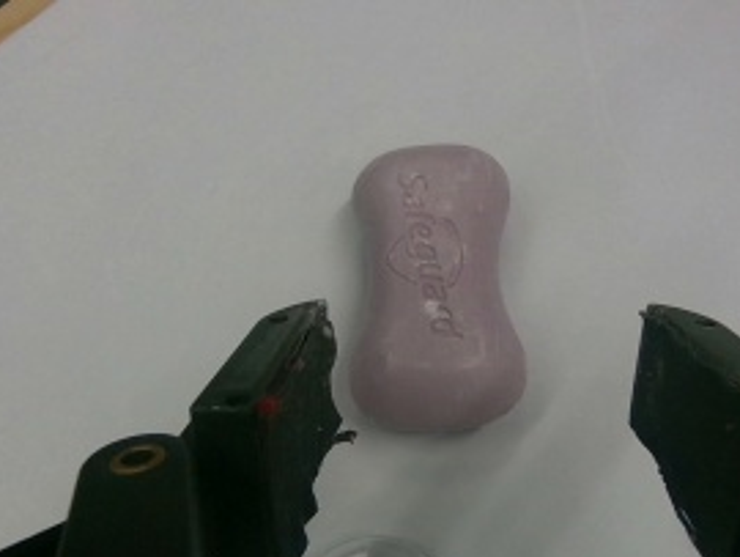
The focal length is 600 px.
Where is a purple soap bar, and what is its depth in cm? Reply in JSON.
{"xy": [437, 366], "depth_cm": 16.2}
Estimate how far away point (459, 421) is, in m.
0.17
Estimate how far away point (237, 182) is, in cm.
22.8
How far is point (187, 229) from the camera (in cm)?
22.2
